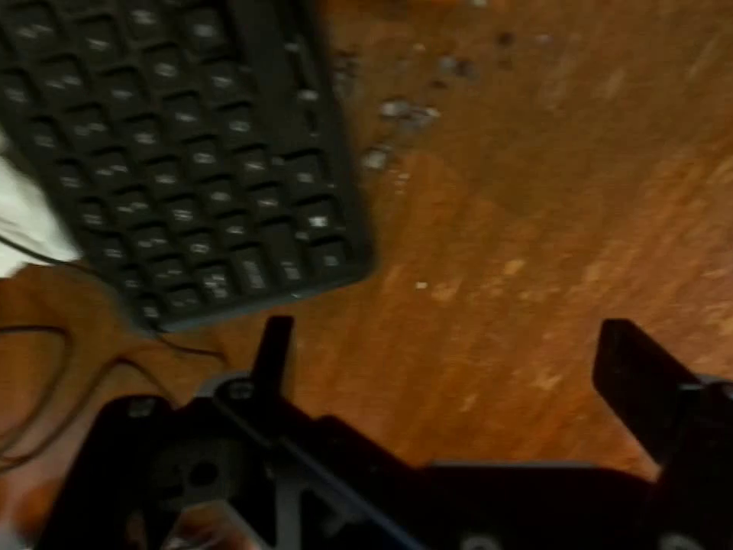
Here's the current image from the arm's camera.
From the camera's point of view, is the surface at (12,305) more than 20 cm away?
yes
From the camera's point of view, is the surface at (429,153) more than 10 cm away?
yes
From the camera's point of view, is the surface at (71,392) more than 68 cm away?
no
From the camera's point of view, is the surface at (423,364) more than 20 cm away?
yes
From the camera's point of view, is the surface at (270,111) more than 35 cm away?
no
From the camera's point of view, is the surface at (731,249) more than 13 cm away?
yes
